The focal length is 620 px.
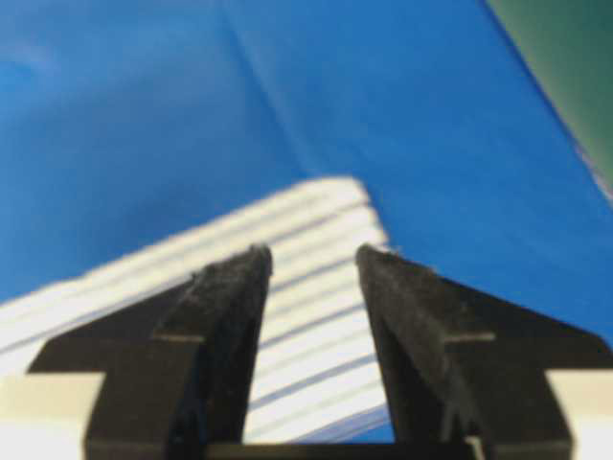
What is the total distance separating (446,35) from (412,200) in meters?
0.12

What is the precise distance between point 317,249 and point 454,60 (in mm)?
154

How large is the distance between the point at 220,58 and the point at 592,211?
24.3 cm

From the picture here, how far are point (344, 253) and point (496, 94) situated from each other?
14.3cm

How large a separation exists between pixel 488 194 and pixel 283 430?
179 millimetres

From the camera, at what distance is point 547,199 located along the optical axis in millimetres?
366

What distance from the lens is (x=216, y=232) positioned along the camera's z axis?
0.36 metres

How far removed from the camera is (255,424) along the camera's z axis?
325 mm

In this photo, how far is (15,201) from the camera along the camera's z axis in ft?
1.18

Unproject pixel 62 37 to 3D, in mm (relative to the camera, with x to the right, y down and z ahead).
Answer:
(-150, -125, 387)

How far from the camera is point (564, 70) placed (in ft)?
1.33

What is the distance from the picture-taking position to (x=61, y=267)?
0.35m

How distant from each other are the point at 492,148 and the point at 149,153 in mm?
206

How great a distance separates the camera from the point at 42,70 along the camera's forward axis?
0.39 metres

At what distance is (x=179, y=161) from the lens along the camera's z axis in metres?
0.37

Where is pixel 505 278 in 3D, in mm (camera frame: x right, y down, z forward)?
(112, 22, 348)

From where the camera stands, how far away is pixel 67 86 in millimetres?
383

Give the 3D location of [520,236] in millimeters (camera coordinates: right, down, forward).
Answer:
(124, -2, 357)
